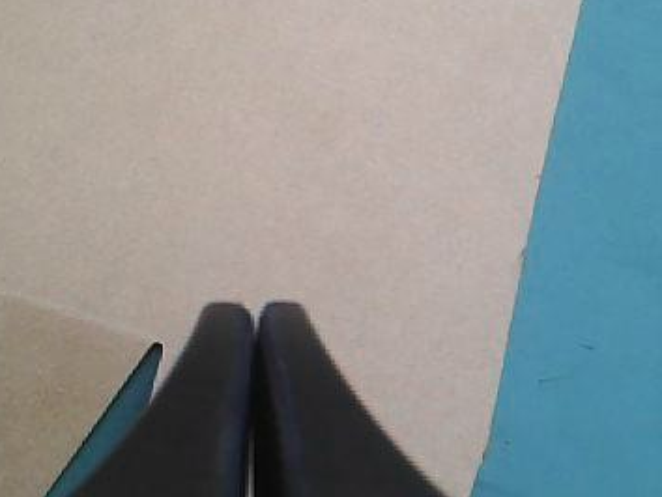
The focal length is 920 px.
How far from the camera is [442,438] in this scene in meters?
0.29

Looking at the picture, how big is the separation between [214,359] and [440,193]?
0.689 ft

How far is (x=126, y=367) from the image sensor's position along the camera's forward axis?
28.0cm

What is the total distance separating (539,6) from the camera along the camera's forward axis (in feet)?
1.05

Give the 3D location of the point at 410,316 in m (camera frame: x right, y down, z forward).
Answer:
(0.024, 0.021, 0.297)

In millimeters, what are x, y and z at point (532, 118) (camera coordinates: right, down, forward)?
(67, -44, 313)

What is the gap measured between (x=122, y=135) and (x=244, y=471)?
212 millimetres

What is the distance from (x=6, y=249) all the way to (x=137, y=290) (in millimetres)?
42

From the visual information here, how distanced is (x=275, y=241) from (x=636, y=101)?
13.2 centimetres

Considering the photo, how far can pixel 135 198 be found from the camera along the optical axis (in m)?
0.29

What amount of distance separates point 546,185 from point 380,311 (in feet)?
0.23

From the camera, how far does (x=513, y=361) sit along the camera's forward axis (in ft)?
0.99

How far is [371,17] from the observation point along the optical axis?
0.31 meters

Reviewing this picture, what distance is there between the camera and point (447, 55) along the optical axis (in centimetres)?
31.2

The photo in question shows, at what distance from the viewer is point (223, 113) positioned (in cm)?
29.6

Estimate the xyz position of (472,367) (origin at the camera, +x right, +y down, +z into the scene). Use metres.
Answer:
(0.043, 0.036, 0.299)

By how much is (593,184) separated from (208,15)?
0.14m

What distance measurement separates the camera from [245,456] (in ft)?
0.32
